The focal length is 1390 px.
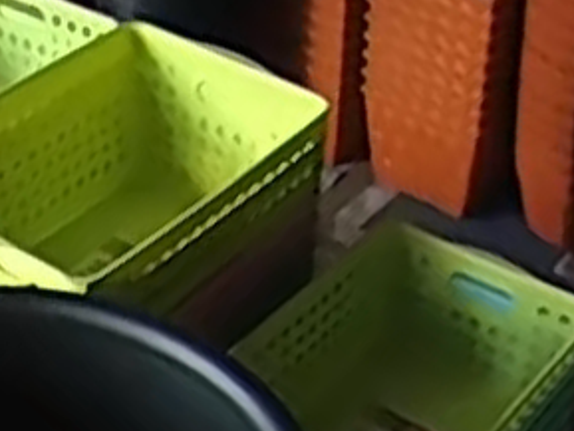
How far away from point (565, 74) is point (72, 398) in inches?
40.70

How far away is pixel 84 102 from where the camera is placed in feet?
3.228

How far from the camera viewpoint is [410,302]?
96.4 centimetres

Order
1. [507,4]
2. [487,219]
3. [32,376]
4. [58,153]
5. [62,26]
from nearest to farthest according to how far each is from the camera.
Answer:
[32,376] < [58,153] < [62,26] < [507,4] < [487,219]

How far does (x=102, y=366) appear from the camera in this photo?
703 mm

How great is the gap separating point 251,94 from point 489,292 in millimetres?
210

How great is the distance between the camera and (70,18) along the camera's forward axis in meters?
1.064

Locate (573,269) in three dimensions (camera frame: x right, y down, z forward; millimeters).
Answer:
(375, 71, 1847)

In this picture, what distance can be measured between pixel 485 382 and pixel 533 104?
76.5cm

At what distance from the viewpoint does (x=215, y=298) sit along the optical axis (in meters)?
0.955

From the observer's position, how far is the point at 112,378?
70.0 cm

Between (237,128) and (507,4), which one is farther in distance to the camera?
(507,4)

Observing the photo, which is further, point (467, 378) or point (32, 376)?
point (467, 378)

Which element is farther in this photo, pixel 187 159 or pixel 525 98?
pixel 525 98

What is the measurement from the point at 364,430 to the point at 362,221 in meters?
0.914

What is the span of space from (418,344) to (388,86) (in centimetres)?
84.7

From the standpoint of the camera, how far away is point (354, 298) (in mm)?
953

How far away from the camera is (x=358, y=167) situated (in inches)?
76.10

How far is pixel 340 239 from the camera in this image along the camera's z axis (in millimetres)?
1816

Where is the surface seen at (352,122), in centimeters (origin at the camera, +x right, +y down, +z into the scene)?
(8.7, -12.5, 188.1)

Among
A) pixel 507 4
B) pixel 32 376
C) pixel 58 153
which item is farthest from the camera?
pixel 507 4

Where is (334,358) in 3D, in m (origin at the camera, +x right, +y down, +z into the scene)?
(0.033, 0.100, 0.973)

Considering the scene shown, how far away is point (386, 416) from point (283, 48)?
0.934 m
